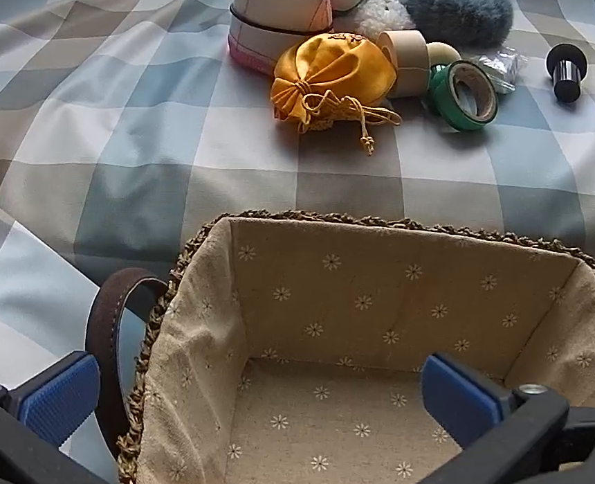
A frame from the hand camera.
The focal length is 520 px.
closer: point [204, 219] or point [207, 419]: point [207, 419]
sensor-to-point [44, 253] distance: 0.26 meters
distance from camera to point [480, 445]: 0.07 meters
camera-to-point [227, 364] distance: 0.27 meters
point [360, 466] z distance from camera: 0.26 meters
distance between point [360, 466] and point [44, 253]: 0.21 meters
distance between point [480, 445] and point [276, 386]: 0.23 meters
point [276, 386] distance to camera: 0.30 meters
